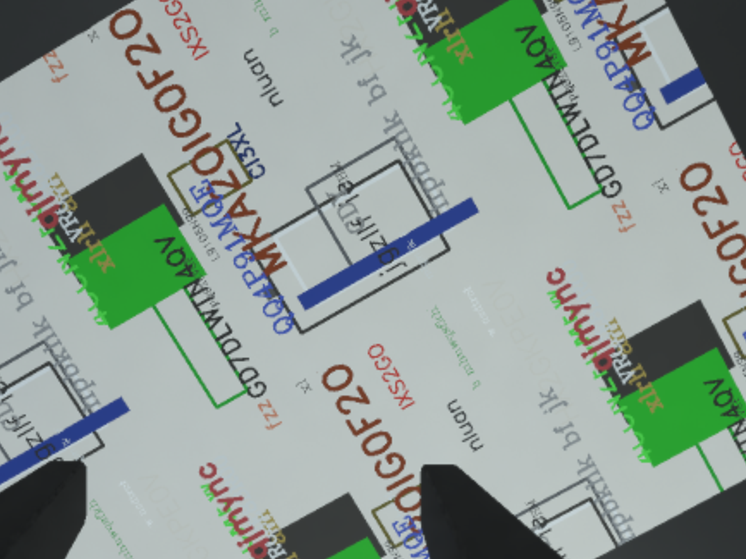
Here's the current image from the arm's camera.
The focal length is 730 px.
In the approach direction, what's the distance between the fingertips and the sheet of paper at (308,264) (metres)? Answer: Around 0.067 m to go.
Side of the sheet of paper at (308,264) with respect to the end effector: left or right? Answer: The sheet of paper at (308,264)? right.
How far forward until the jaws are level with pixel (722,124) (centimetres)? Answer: Around 6.6 cm to go.
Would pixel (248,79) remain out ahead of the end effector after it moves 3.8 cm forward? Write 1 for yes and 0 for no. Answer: 1
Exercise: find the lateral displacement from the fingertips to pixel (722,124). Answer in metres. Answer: Roughly 0.127 m right for pixel (722,124).
